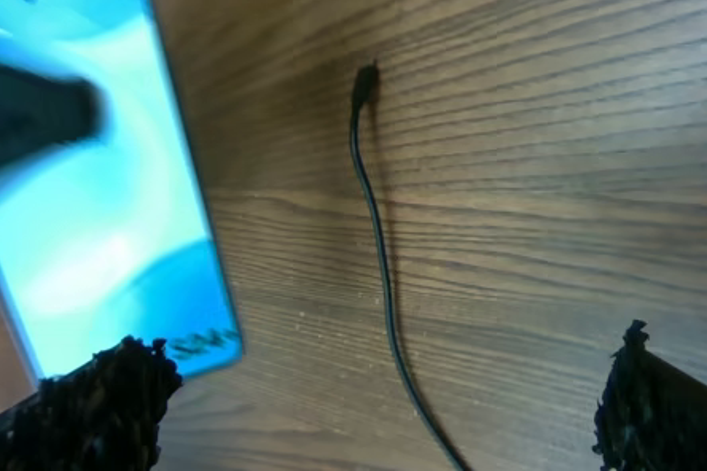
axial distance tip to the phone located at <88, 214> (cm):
8.9
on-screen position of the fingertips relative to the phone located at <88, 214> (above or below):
below
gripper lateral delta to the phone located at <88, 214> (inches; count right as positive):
-4.2
